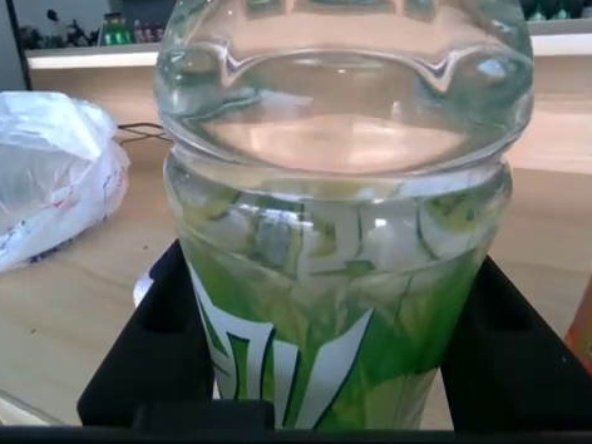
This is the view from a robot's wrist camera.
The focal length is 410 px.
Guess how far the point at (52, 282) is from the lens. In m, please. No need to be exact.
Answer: Approx. 0.41 meters.
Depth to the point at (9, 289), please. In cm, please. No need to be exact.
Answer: Approx. 41 centimeters.
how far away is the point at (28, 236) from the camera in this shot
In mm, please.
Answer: Approx. 422 millimeters.
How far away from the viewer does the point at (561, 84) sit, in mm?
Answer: Approx. 466 millimeters.
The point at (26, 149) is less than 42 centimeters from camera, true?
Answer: No.
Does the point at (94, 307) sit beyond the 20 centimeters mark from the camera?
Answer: Yes.
